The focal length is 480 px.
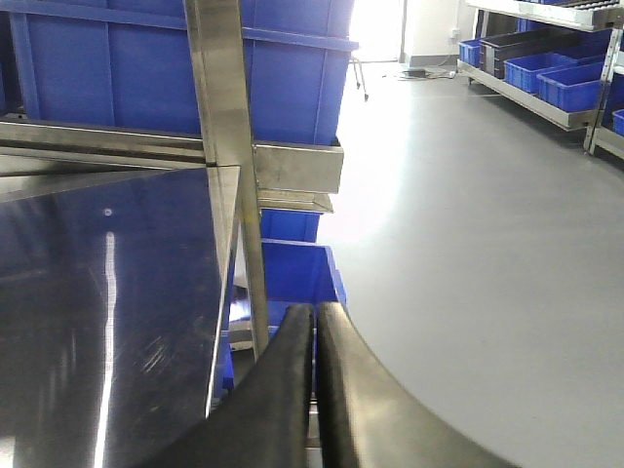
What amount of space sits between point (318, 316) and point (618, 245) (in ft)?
7.248

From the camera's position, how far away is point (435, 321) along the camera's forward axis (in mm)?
1561

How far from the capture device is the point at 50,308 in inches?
14.77

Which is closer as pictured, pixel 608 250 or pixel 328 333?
pixel 328 333

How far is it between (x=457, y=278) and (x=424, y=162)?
117.5 centimetres

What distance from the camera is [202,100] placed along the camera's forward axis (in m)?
0.614

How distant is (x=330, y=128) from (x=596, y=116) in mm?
2617

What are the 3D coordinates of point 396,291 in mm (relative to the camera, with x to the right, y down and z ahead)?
(301, 259, 1708)

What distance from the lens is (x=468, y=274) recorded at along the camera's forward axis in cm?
179.4

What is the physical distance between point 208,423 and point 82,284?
378 millimetres

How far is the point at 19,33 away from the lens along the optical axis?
648 mm

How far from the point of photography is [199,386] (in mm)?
303

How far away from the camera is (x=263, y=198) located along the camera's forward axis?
0.756 meters

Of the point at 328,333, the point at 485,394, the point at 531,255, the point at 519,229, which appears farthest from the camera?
the point at 519,229

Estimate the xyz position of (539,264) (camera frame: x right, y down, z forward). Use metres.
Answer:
(0.864, 0.177, 1.839)

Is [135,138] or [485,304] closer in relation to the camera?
[135,138]

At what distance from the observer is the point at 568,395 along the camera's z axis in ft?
4.209

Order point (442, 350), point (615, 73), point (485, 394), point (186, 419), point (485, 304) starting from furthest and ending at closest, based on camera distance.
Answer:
1. point (615, 73)
2. point (485, 304)
3. point (442, 350)
4. point (485, 394)
5. point (186, 419)

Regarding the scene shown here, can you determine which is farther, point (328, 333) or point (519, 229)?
point (519, 229)

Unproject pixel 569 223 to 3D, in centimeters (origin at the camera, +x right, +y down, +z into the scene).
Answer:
(112.1, 2.5, 210.8)

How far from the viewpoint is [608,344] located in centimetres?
145.1

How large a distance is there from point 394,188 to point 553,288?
0.970 m

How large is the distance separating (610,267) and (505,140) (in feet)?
4.770
